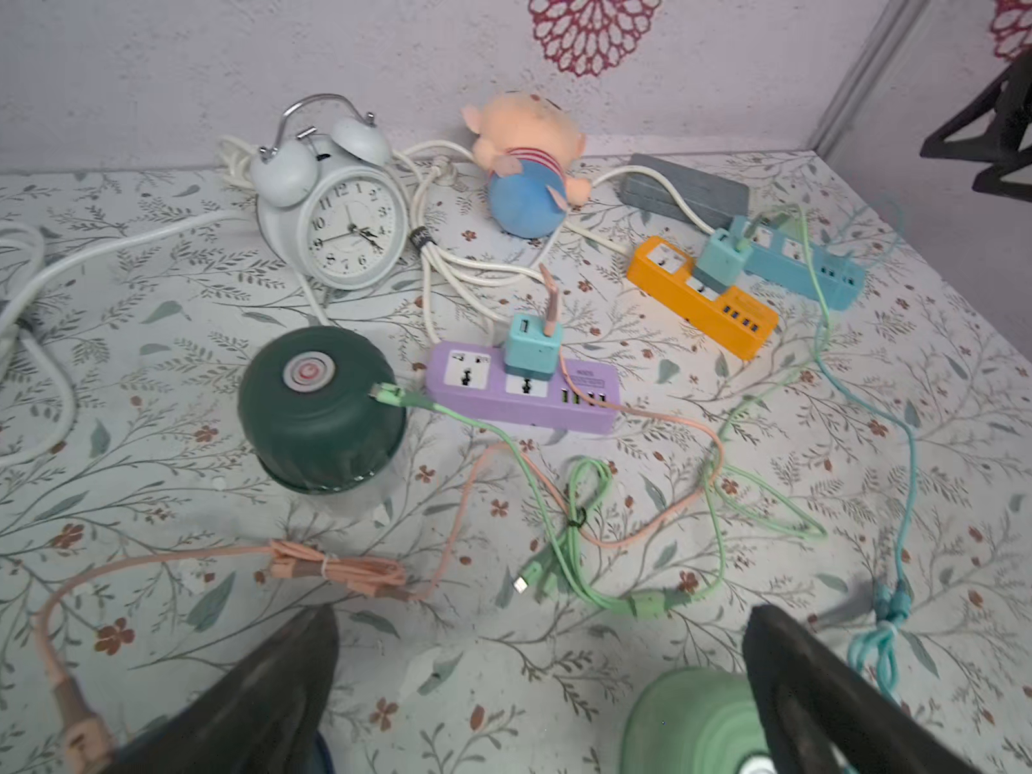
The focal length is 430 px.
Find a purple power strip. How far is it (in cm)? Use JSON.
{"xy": [471, 385], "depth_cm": 34.1}
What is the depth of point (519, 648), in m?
0.28
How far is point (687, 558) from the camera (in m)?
0.32
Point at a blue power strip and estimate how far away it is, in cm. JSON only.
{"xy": [776, 262], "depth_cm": 49.5}
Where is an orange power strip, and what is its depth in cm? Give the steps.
Pixel: (733, 318)
Opposite edges: (635, 251), (765, 340)
Size in pixels = √((765 - 635)² + (340 - 251)²) = 158 px
True size ≈ 15.7 cm
Depth = focal length × true size / size in pixels = 430 × 15.7 / 158 = 42.7 cm
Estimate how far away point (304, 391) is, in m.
0.23
